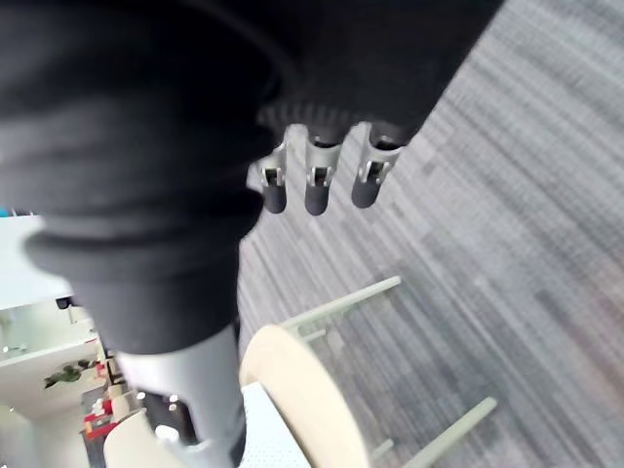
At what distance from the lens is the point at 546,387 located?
0.573 meters

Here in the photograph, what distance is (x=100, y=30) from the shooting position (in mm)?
31

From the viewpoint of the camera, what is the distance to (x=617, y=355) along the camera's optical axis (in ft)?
1.566

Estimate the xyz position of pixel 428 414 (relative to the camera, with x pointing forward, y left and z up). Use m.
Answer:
(0.820, -0.349, -0.470)

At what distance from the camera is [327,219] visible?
100.6 centimetres

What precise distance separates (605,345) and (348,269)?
61.1 cm

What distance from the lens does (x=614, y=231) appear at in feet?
1.509

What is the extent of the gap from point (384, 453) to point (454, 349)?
549 millimetres

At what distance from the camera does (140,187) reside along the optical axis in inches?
1.60

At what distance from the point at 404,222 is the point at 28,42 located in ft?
2.614

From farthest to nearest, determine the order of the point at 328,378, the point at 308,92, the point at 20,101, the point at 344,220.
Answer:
1. the point at 344,220
2. the point at 328,378
3. the point at 308,92
4. the point at 20,101

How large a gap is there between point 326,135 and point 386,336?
2.861 ft

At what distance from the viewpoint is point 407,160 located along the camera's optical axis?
729mm

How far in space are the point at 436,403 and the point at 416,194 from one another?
56.0 cm

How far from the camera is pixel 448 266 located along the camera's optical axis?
69.4cm

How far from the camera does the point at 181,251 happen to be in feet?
0.154

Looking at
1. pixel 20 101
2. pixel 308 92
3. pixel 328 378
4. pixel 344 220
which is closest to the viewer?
pixel 20 101

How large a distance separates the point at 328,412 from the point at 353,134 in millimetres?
710

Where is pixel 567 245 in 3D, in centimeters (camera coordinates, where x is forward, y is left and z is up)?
(51.2, -46.4, 0.3)

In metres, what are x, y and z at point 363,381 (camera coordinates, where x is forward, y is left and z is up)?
(1.020, -0.207, -0.469)

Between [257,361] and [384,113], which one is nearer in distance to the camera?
[384,113]

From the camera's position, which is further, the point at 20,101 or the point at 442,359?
the point at 442,359

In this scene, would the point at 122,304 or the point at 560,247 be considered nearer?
the point at 122,304
